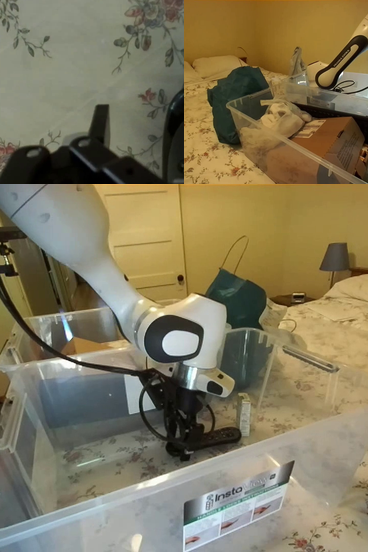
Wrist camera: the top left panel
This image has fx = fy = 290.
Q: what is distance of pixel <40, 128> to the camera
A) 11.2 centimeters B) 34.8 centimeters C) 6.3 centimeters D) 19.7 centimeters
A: D
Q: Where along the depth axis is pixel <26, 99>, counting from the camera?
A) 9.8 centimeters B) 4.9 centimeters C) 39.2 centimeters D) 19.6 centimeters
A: D
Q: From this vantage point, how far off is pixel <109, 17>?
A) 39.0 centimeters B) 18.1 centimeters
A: B
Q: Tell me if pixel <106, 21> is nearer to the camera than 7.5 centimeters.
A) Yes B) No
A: B
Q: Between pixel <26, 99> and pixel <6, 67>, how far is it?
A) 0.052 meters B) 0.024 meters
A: B
